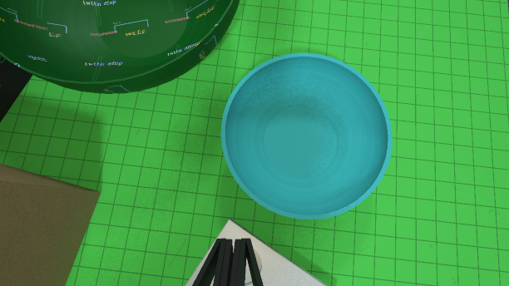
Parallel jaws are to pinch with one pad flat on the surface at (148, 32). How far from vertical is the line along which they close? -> 0 deg
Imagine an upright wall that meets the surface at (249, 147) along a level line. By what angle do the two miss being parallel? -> 52 deg
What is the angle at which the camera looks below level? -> 78 deg
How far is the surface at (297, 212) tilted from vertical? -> 20 deg
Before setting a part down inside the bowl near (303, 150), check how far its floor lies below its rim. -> 0.032 meters
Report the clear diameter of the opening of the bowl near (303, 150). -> 0.106 meters
